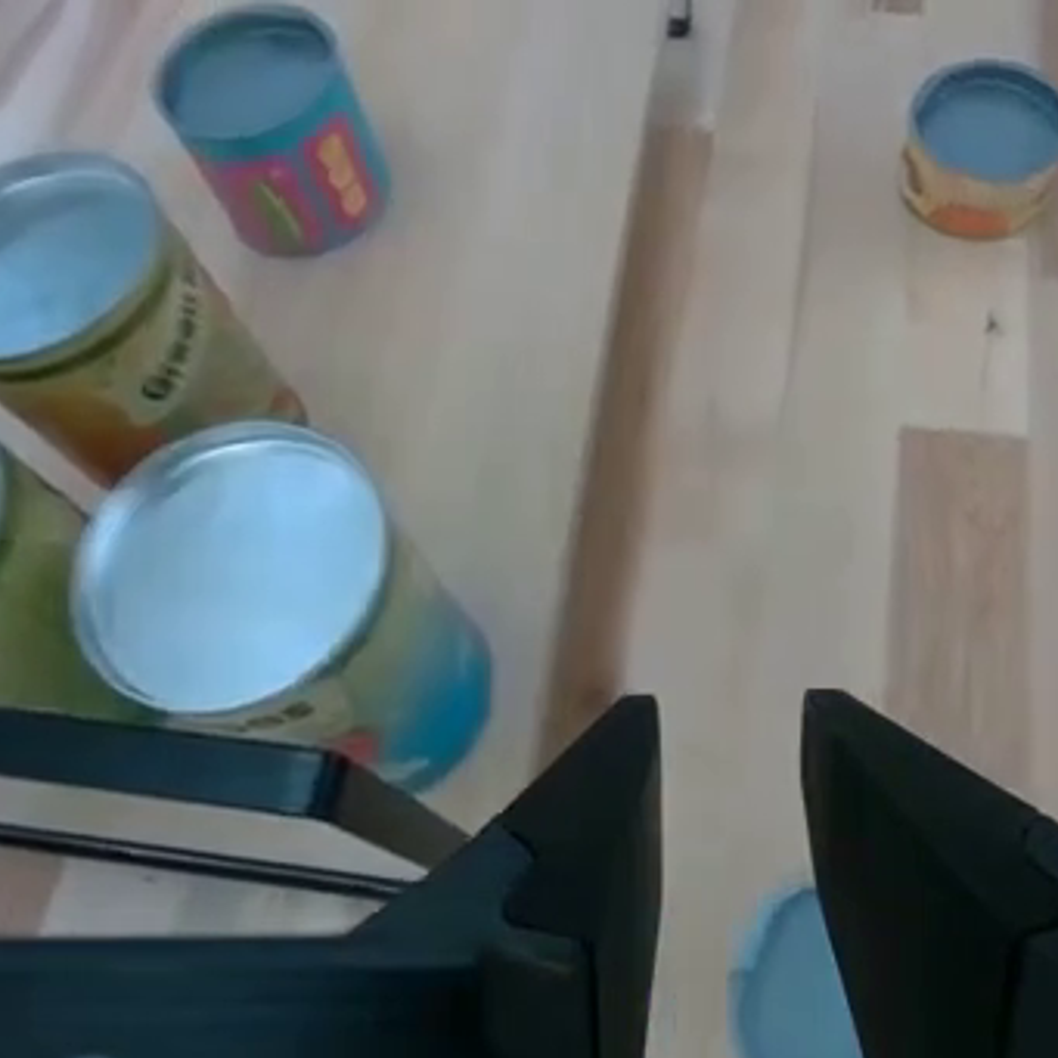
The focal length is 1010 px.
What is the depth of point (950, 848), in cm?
6.9
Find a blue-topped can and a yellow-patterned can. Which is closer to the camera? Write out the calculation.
Blue-topped can: at (259, 100), depth ≈ 34.4 cm
Yellow-patterned can: at (988, 144), depth ≈ 39.4 cm
Compare the depths: 34.4 < 39.4
Answer: blue-topped can
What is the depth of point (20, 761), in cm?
15.7
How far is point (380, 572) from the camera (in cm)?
21.3
